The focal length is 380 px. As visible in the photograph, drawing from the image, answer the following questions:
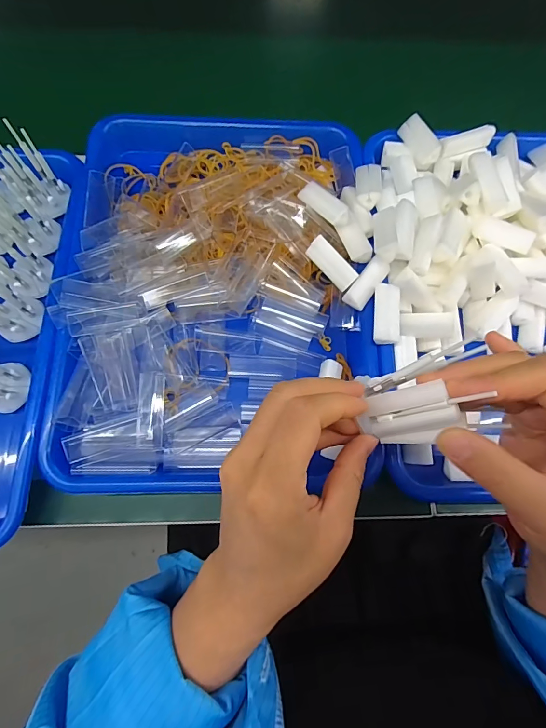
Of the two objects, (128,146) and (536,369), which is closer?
(536,369)

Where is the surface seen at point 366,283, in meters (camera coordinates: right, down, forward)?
(0.073, -0.063, 0.293)

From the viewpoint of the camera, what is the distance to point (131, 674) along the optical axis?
0.204 metres

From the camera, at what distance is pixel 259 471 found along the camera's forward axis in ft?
0.542

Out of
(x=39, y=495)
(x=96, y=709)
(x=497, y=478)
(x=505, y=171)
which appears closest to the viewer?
(x=497, y=478)

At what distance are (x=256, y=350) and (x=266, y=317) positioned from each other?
3.0 cm

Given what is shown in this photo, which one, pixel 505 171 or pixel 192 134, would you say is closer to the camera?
pixel 505 171

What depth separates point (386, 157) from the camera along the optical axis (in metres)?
0.347

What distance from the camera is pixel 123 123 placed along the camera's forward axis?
0.342 meters

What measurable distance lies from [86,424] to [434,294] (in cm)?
28.5

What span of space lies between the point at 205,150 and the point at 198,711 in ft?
1.376

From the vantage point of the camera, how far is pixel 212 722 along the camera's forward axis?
0.621 ft

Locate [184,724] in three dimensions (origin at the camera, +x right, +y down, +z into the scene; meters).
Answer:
(-0.044, 0.180, 0.188)

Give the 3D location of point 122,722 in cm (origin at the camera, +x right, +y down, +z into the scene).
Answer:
(-7.9, 18.7, 19.7)

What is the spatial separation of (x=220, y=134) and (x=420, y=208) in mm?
205

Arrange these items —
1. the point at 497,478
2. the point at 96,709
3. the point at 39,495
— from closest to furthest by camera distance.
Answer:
the point at 497,478
the point at 96,709
the point at 39,495

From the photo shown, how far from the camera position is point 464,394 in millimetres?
177

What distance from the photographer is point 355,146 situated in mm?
349

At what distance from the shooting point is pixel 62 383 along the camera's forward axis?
281 millimetres

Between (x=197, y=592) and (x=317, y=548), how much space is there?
78 mm

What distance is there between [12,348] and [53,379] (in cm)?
5.9

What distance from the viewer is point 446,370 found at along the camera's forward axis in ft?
0.630
